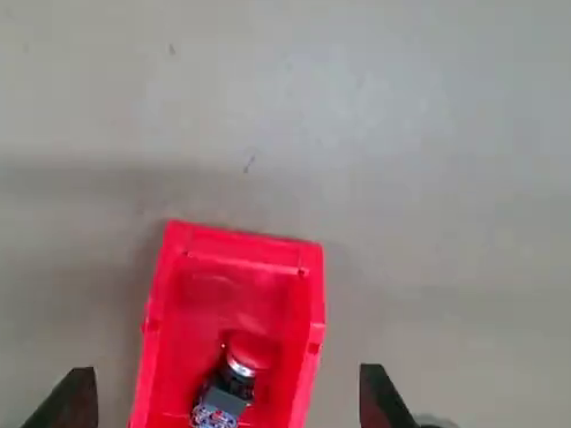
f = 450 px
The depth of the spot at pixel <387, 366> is 38.0 centimetres.
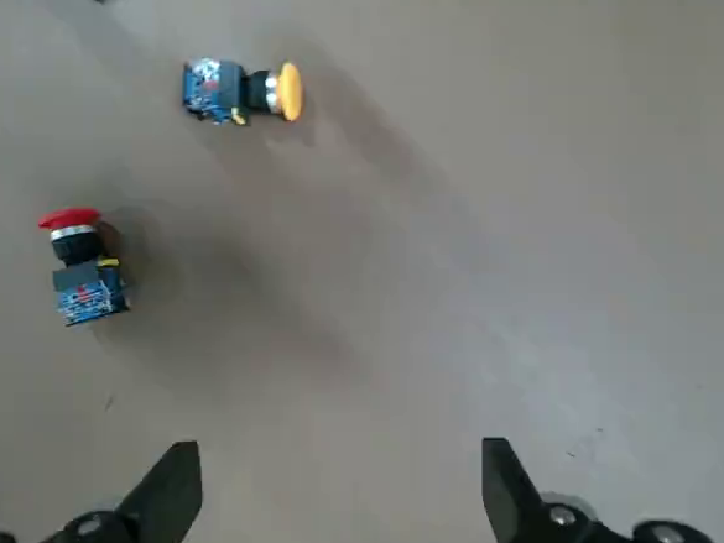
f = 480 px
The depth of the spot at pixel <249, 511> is 34.4 centimetres.
